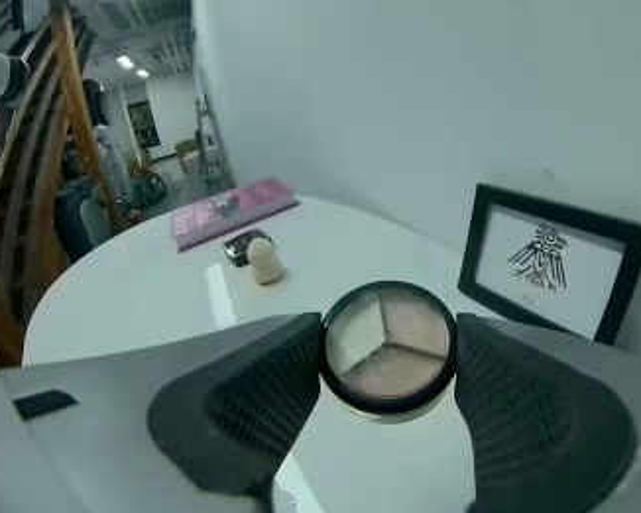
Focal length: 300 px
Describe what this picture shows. A gripper holds a round, three-section cosmetic compact above a white table with a pink book, a small dark case, a pale rounded object and a framed drawing against a white wall.
Could you work out the distance between the sponge near 266,258 and the round powder compact near 388,350, in inches? A rough figure will do. Format: JSON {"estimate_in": 11}
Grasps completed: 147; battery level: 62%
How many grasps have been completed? 147 grasps
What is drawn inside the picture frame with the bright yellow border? The frame's border is actually black, and it holds a black line drawing of a bird-like figure.
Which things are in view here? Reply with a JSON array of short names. ["gripper jaws", "round compact", "white table", "pink book", "small dark case", "pale rounded sponge", "framed drawing", "white wall"]
